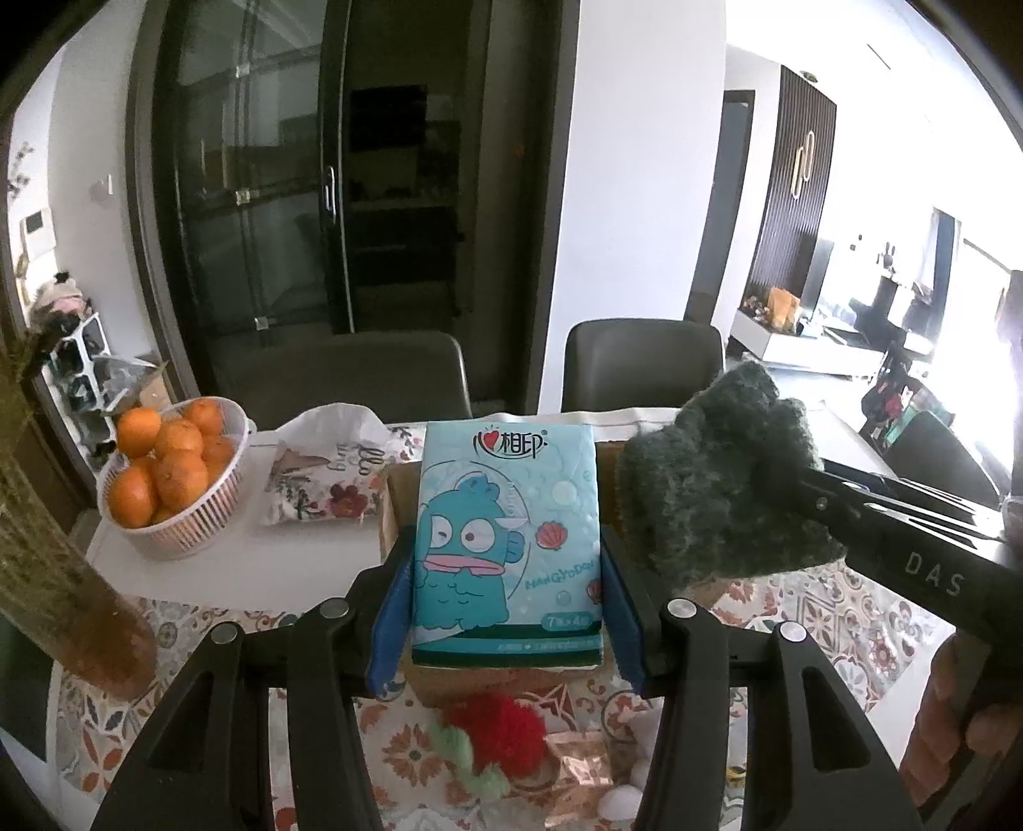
> If a ripple spread out evenly in all directions from the camera, which object would it pass second, the red pom-pom or the teal tissue pack?
the red pom-pom
> Scanning sideways across the image, starting from which edge, right or left, would the floral tissue bag seen at (327, 480) turn up later?
right
